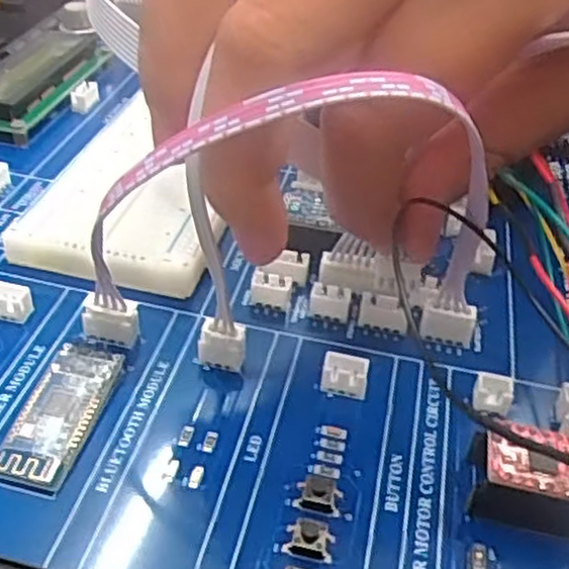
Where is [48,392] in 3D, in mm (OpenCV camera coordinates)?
(-53, 24, 164)

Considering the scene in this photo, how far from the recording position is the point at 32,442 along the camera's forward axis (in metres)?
0.155

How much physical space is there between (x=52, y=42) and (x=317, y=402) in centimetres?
20.9

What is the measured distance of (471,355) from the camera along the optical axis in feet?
0.621

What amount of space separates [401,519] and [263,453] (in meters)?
0.032

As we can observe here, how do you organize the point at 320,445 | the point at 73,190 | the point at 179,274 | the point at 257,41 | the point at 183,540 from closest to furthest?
the point at 257,41 → the point at 183,540 → the point at 320,445 → the point at 179,274 → the point at 73,190

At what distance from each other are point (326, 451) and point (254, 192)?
0.061 meters

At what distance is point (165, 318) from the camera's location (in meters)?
0.194

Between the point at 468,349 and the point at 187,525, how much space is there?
8.5 cm

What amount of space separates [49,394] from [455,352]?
10.0 centimetres

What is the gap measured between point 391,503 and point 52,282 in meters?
0.107

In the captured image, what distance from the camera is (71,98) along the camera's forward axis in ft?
0.899

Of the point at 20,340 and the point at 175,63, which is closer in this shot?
the point at 175,63

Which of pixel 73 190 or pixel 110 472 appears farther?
pixel 73 190

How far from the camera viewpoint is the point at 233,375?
178 millimetres

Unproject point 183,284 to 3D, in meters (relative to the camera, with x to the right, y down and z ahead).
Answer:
(-0.027, 0.000, 0.196)

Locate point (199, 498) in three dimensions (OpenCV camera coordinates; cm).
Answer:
(-1.7, 4.4, 15.1)

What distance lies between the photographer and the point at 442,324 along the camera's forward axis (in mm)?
189

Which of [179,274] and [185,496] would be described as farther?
[179,274]

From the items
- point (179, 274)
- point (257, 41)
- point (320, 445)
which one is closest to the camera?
point (257, 41)

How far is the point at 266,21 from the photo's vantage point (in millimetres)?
123

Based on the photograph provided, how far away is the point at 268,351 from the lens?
187 mm

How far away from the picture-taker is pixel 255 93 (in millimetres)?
126
